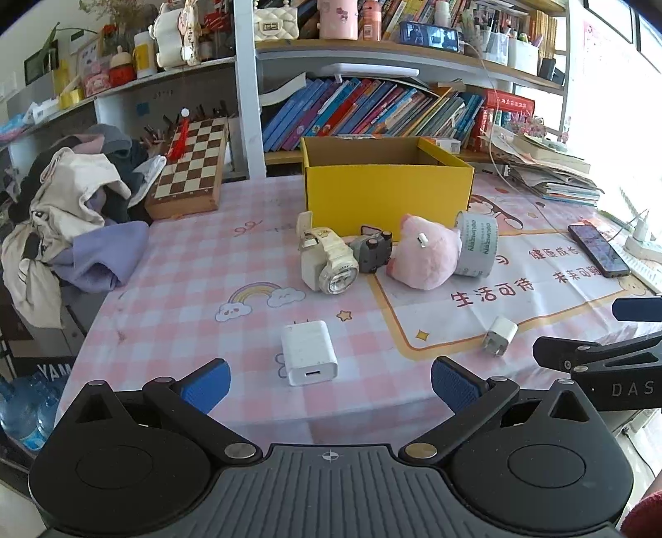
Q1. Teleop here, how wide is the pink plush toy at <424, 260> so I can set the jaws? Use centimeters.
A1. ~7.2 cm

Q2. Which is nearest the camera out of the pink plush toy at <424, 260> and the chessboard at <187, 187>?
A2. the pink plush toy

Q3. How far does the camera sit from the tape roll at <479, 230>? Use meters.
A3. ~0.325 m

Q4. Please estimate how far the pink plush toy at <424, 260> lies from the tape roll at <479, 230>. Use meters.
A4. ~0.082 m

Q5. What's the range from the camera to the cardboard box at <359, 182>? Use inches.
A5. ~14.9 in

